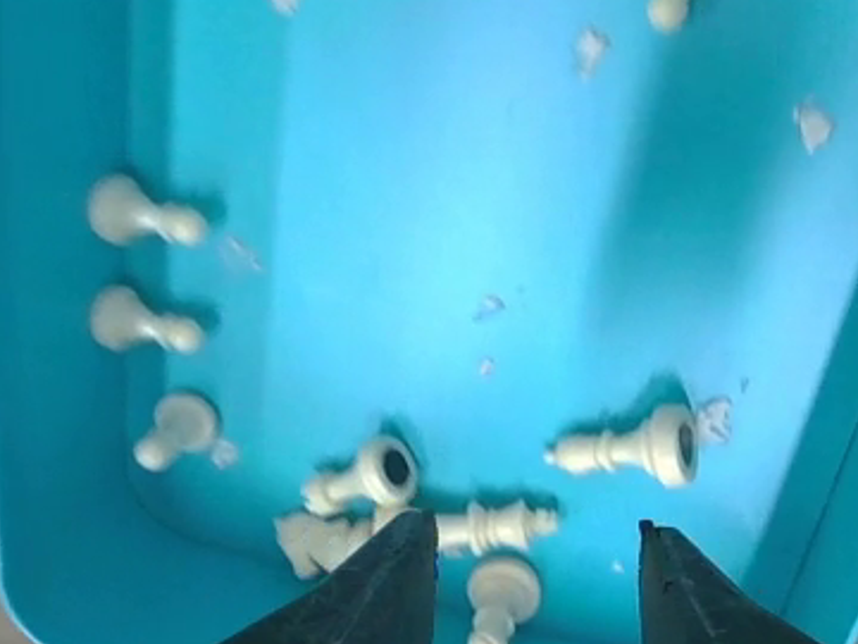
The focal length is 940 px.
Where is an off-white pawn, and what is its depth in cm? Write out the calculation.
Position in the image: (122, 213)
Edge pixels: (89, 209), (191, 209)
Apparent size = 191 - 89 = 102 px
Real size ≈ 2.3 cm
Depth = focal length * real size / apparent size = 940 * 2.3 / 102 = 21.2 cm
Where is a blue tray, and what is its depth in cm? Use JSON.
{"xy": [401, 153], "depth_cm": 21.0}
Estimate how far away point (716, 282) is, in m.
0.21
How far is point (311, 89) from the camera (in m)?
0.21
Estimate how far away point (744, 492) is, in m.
0.23
